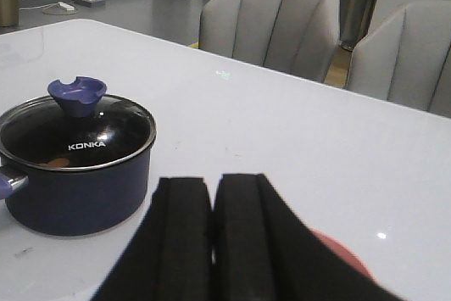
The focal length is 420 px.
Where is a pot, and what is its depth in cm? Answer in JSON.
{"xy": [74, 146], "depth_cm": 43.5}
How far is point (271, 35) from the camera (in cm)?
147.2
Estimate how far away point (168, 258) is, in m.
0.094
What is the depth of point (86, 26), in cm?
112.4
